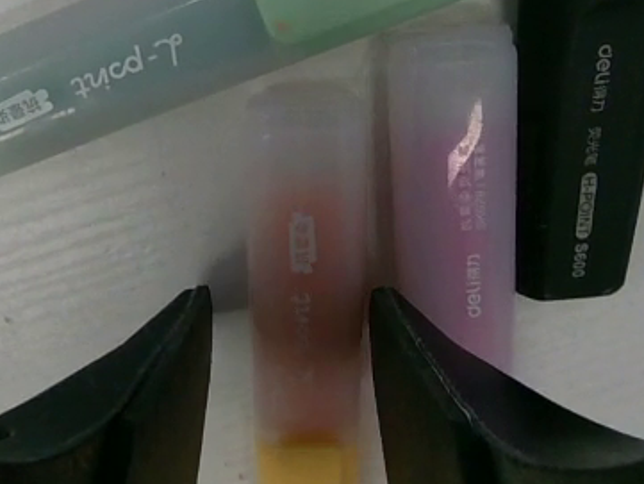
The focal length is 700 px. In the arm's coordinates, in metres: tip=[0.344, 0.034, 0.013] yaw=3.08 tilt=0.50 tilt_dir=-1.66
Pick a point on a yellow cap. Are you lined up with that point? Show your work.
Yellow cap: at (307, 479)
Where the gripper would land: (289, 275)
Offset right in the image ≈ 0.004 m
Offset up in the image ≈ -0.041 m
Image right, in the arm's axes = (cos(yaw), sin(yaw)) = (cos(3.08), sin(3.08)) = (-0.998, 0.062)
Image up, in the arm's axes = (-sin(yaw), cos(yaw)) = (-0.062, -0.998)
Move = offset right · image right + offset up · image up = 0.004 · (-0.998, 0.062) + (-0.041) · (-0.062, -0.998) = (-0.001, 0.041) m
Target = tip + move = (0.344, 0.034) + (-0.001, 0.041) = (0.343, 0.075) m
Distance to move = √((-0.001)² + 0.041²) = 0.041 m
Lined up (within 0.02 m)? 0.041 ≥ 0.02, so no
